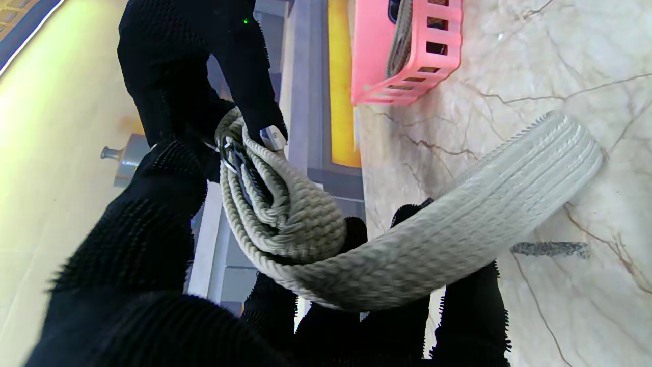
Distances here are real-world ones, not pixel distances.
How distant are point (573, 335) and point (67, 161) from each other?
597mm

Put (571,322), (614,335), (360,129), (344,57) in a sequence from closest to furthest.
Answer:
1. (614,335)
2. (571,322)
3. (360,129)
4. (344,57)

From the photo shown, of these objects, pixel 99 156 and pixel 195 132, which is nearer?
pixel 195 132

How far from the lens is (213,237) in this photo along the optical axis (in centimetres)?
42.9

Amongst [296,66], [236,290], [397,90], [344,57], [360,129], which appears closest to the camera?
[397,90]

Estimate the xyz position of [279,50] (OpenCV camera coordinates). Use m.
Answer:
(-0.093, -0.337, 0.656)

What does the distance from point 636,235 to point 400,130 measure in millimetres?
297

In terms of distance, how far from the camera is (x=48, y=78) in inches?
18.47

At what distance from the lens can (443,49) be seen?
271mm

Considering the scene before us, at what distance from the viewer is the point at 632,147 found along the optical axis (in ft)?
0.44

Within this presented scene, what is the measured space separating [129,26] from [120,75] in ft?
1.55

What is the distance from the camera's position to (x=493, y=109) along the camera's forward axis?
0.740 feet

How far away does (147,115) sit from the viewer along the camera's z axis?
16.8 cm

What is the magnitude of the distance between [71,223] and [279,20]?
0.63 m

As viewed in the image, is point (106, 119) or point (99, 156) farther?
point (106, 119)

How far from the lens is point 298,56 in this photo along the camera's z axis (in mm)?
661

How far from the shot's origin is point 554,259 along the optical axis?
0.553 feet

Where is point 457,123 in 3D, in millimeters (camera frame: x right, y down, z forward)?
(136, -69, 273)

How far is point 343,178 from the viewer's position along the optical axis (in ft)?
1.82

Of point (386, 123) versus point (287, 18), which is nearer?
point (386, 123)

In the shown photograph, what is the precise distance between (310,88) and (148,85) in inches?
19.89

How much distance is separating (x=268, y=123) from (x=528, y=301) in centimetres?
20.5

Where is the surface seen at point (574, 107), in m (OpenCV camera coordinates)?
(0.151, -0.051, 0.162)
